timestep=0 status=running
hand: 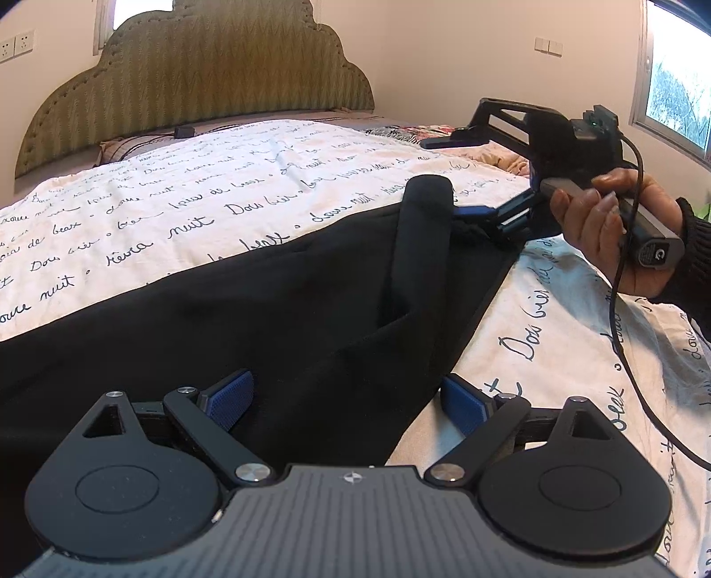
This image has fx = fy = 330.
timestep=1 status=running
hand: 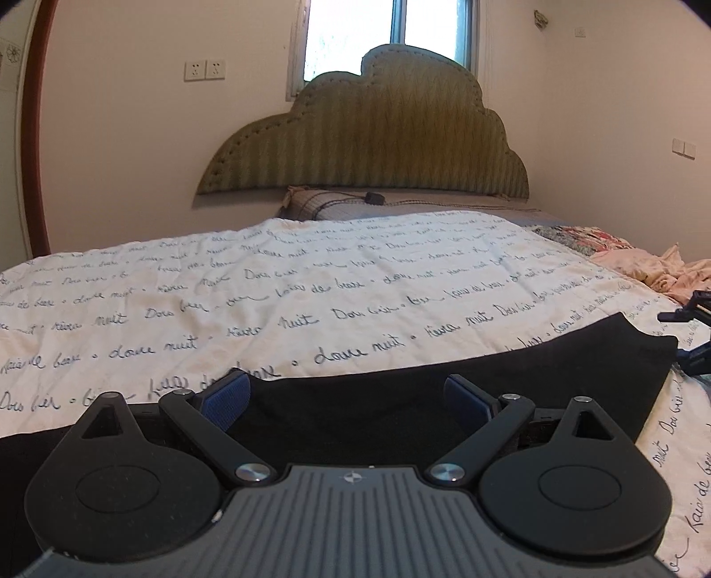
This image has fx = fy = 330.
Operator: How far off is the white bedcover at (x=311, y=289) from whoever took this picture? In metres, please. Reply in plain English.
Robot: I'd estimate 0.410 metres.
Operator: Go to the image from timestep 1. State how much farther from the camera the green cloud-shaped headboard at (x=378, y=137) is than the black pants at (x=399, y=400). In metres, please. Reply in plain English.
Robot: The green cloud-shaped headboard at (x=378, y=137) sits 1.144 metres further back.
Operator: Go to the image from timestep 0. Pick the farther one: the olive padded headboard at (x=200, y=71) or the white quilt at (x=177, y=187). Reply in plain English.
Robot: Looks like the olive padded headboard.
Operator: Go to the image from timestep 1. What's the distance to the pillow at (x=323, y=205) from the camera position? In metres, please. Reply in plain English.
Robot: 1.096 metres or so.
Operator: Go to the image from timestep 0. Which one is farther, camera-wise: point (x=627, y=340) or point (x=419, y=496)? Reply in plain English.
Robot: Point (x=627, y=340) is farther.
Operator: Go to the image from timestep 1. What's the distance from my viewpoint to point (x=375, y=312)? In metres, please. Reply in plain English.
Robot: 0.372 metres or so.
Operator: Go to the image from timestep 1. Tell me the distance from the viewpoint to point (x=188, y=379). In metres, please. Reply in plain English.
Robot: Point (x=188, y=379) sits about 0.241 metres away.
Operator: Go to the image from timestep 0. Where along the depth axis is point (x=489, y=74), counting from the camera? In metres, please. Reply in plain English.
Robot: 1.476 metres, roughly.
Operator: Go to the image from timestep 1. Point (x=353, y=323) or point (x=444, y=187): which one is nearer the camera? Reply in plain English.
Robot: Point (x=353, y=323) is nearer.
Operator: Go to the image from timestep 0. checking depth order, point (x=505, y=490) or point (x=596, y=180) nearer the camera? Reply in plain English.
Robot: The nearer one is point (x=505, y=490).
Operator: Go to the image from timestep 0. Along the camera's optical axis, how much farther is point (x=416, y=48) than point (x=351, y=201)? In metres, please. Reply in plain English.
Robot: I'd say 1.331 metres.
